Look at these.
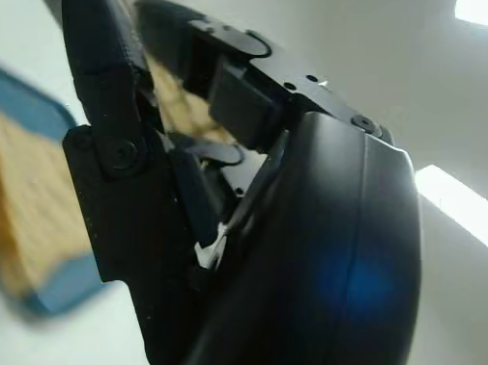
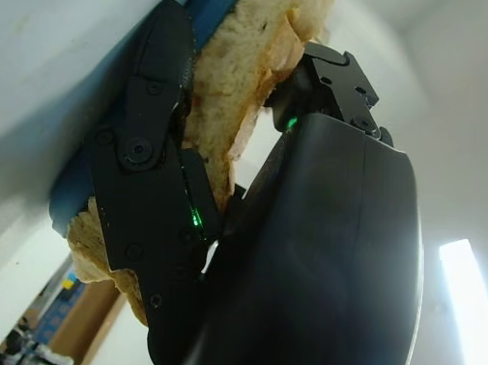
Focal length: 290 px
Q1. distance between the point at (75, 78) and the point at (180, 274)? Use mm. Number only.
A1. 53

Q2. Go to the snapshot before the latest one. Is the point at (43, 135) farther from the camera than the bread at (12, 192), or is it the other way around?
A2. point at (43, 135)

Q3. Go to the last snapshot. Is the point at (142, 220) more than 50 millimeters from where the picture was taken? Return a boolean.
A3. True

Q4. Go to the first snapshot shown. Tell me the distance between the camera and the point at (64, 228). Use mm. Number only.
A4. 241

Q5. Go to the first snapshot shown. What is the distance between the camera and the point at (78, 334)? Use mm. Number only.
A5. 214

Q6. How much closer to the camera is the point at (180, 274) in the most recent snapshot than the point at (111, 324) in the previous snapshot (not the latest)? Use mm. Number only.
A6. 184

